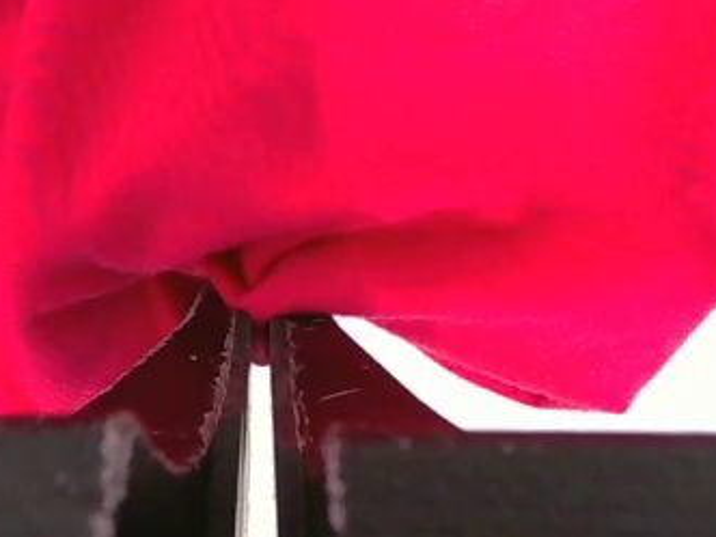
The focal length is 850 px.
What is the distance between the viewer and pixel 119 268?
14.8 centimetres

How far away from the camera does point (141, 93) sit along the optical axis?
0.455ft

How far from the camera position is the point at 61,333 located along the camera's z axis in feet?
0.515

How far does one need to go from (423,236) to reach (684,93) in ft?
0.170

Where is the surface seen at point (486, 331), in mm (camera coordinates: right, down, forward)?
(22, 11, 154)

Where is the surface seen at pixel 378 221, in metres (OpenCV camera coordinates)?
(0.003, -0.009, 0.154)

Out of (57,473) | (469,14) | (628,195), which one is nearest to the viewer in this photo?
(57,473)

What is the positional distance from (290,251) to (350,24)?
40 mm

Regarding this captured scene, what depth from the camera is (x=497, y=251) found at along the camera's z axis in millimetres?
158

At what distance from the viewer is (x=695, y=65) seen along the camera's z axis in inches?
5.86

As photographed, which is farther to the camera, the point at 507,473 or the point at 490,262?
the point at 490,262

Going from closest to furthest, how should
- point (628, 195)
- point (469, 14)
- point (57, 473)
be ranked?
point (57, 473)
point (469, 14)
point (628, 195)

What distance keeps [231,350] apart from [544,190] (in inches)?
3.14

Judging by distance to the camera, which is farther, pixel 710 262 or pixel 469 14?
pixel 710 262

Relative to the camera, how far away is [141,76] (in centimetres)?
13.8

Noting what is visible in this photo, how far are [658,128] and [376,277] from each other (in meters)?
0.057

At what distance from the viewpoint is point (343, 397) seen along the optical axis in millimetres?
87

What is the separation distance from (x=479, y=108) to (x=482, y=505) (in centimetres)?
12.0

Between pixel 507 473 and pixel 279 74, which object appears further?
pixel 279 74

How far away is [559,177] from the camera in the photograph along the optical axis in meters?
0.158

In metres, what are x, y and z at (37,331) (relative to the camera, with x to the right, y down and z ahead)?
(-0.060, 0.012, 0.156)

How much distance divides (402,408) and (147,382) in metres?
0.027

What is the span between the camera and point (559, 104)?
0.150m
